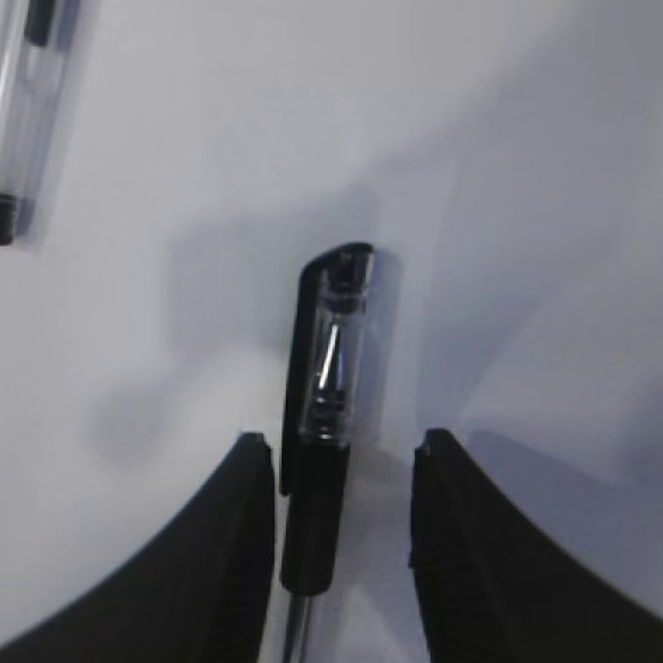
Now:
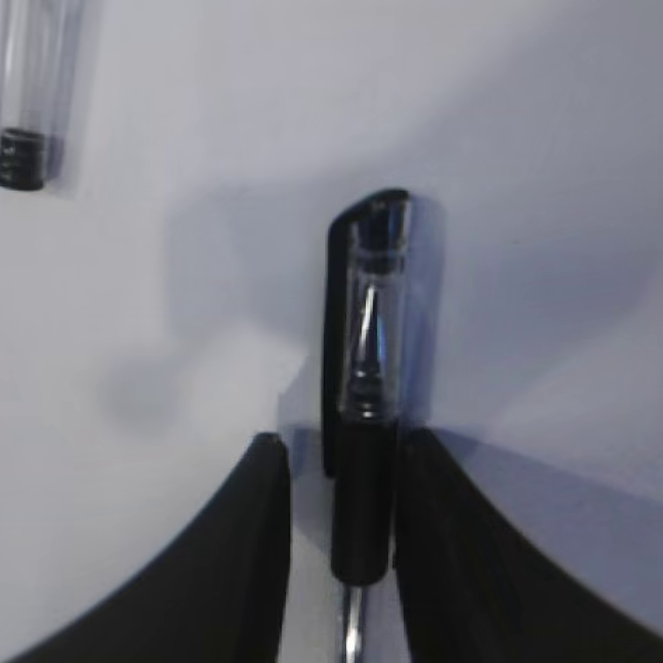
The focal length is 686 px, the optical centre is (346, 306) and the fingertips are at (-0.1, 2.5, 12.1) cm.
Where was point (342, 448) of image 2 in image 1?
[299, 467]
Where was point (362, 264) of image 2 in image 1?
[329, 304]
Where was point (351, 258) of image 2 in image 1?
[319, 299]
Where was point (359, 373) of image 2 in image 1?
[319, 399]
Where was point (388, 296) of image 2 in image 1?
[350, 333]
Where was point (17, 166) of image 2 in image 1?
out of view
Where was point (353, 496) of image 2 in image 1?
[307, 512]
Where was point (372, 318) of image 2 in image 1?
[334, 352]
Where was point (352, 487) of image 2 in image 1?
[307, 503]
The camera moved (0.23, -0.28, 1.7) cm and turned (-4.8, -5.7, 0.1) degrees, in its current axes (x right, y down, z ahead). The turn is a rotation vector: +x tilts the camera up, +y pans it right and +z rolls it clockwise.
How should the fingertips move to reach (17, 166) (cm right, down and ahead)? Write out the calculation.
In image 1: out of view, so can't triangulate
Depth by eye: about 11.5 cm
Right of the camera = (x - centre x) * depth / focal length = (17 - 346) * 11.5 / 686 = -5.5 cm
Down from the camera = (y - centre y) * depth / focal length = (166 - 306) * 11.5 / 686 = -2.3 cm
From the fingertips = (right, down, depth) - fingertips = (-5.5, -2.3, 11.5) - (-0.1, 2.5, 12.1) = (-5.4, -4.8, -0.6) cm
Between the fingers? no
